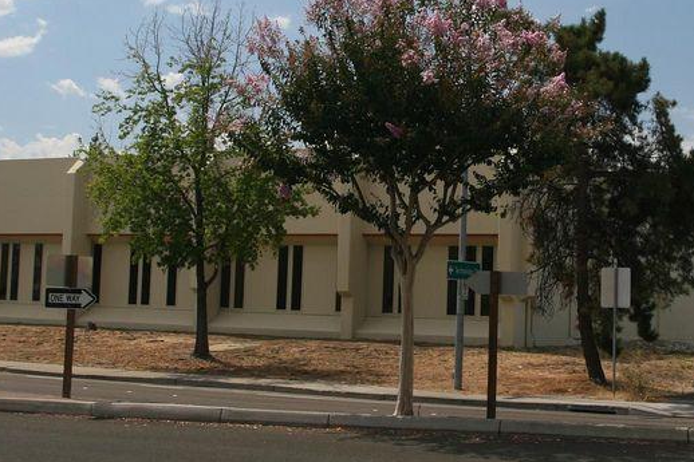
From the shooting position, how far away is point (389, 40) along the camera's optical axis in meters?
16.3

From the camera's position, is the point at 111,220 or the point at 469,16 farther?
the point at 111,220

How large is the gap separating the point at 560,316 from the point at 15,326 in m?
17.6

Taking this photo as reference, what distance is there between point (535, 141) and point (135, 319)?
24.2m

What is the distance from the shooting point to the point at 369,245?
35345 mm

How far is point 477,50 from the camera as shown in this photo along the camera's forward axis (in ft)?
54.0

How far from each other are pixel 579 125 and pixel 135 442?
37.5 feet

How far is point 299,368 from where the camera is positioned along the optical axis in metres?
29.4

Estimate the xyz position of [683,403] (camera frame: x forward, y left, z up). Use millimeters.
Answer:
(23142, -6448, -3320)

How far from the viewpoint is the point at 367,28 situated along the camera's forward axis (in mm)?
16785

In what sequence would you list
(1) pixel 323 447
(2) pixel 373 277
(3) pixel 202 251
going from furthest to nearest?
(2) pixel 373 277 > (3) pixel 202 251 > (1) pixel 323 447

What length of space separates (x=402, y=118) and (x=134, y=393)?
9269mm

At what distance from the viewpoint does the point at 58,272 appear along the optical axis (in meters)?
18.6

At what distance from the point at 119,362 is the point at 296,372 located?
4.82 meters

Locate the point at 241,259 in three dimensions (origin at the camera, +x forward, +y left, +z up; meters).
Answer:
(30.34, 2.56, -0.67)

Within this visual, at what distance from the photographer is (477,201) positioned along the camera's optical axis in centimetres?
1754

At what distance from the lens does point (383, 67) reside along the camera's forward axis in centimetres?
1623

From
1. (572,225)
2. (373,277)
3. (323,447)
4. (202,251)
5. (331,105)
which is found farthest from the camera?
(373,277)

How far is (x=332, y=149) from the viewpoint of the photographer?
679 inches

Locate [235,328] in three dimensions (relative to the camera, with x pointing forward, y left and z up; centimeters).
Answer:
(3697, 329, -289)

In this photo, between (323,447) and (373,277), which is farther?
(373,277)

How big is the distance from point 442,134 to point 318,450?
4.90 meters

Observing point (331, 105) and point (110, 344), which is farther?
point (110, 344)
